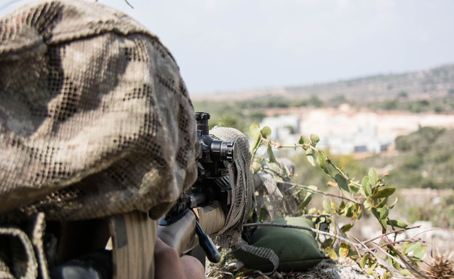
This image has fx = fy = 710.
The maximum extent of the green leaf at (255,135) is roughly 0.06 meters.
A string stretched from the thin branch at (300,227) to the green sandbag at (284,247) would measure 0.05 meters.
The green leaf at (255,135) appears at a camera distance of 1.56 meters.
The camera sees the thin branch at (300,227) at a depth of 1.41 meters.
